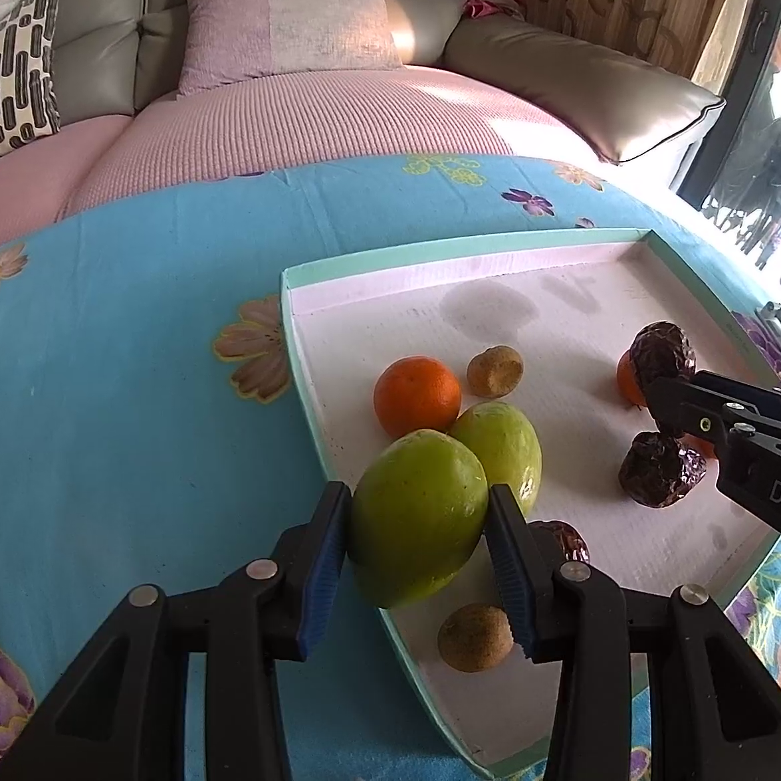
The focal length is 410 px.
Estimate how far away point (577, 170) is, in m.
0.404
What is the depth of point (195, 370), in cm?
18.6
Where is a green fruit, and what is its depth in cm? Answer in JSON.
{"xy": [419, 506], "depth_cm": 9.9}
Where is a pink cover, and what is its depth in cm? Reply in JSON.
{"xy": [274, 122], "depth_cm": 37.7}
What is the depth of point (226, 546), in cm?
13.9
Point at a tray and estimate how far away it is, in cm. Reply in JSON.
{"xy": [570, 296], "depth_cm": 25.1}
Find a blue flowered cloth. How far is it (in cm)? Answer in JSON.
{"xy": [90, 422], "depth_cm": 15.8}
